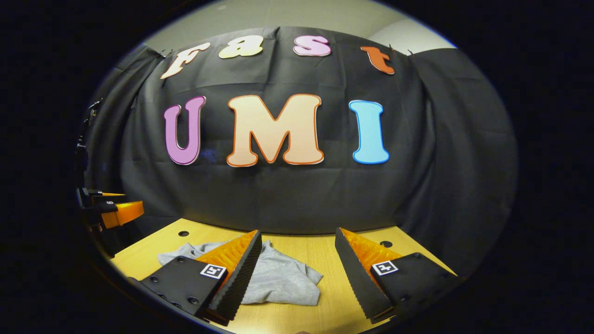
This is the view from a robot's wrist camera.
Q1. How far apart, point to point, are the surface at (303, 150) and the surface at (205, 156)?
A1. 38.0 cm

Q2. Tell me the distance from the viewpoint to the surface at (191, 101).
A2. 42.0 cm

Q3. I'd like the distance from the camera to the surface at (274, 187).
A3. 54.0 cm

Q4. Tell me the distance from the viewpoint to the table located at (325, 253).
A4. 45.5 cm

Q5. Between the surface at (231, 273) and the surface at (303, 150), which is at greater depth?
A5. the surface at (303, 150)

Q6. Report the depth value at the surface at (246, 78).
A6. 47.9 cm

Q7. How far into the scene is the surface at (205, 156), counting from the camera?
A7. 50.0 cm

